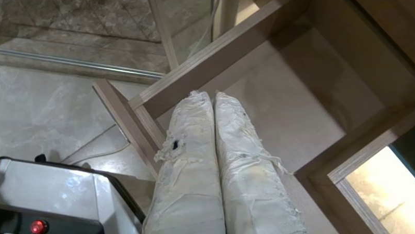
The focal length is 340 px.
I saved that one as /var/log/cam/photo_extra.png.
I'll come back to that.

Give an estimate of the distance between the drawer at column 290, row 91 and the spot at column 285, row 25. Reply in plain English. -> It's about 12.7cm.
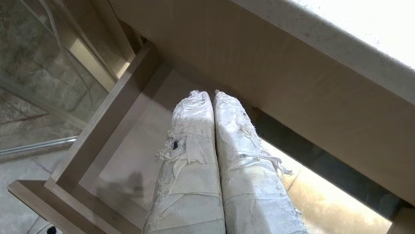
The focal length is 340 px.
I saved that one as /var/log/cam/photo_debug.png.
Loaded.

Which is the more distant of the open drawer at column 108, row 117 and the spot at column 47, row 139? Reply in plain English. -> The spot at column 47, row 139, it's more distant.
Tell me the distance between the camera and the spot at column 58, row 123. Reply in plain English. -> 101.7cm.
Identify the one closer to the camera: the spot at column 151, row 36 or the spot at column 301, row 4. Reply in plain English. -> Closer: the spot at column 301, row 4
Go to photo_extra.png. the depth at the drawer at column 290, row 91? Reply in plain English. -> Approximately 63.1cm.
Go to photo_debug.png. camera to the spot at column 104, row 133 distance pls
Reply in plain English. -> It's 74.3cm away.
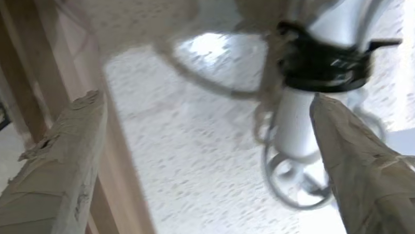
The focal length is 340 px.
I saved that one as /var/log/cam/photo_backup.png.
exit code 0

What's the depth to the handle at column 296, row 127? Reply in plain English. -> 19.2cm, roughly.
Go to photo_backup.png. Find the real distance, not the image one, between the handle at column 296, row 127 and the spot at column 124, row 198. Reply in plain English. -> approx 87.4cm
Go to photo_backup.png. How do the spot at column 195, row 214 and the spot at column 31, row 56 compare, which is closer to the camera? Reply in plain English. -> The spot at column 195, row 214.
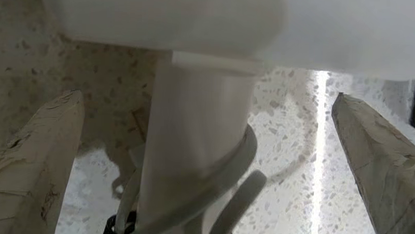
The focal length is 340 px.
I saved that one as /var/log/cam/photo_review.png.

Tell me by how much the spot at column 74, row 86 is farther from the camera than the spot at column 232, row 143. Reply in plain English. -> My estimate is 2.7cm.
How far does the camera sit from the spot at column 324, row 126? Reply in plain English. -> About 18.3cm.
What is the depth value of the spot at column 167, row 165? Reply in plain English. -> Estimated at 11.6cm.
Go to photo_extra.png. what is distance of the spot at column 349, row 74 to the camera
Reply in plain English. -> It's roughly 63.4cm from the lens.
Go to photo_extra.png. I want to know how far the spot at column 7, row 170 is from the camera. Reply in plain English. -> It's about 61.7cm away.
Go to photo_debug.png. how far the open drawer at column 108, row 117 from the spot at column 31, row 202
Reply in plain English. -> Best guess: 22.7cm.
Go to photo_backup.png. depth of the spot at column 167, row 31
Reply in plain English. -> The depth is 22.3cm.
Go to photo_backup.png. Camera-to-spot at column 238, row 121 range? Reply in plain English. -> It's roughly 25.4cm from the lens.
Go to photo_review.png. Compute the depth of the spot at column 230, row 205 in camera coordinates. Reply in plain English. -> I'd estimate 12.3cm.
